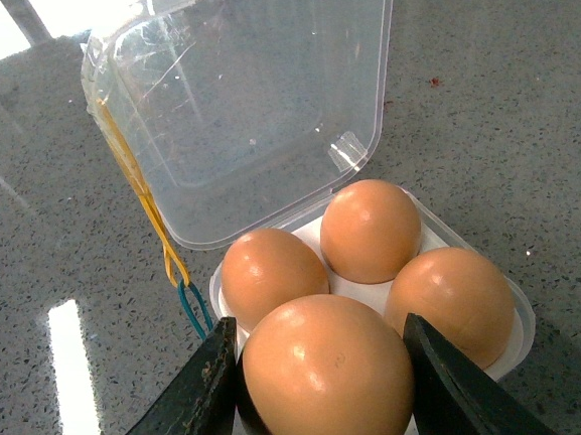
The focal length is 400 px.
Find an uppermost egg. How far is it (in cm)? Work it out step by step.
Pixel: (371, 228)
Opposite edges: (332, 270), (405, 194)
Apparent size = √((405 − 332)² + (270 − 194)²) = 105 px
Actual size ≈ 4.3 cm
Distance from the camera = focal length × actual size ÷ apparent size = 400 × 4.3 ÷ 105 = 16.4 cm
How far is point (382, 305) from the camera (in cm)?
15.8
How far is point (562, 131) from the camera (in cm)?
24.9
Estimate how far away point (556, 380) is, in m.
0.16
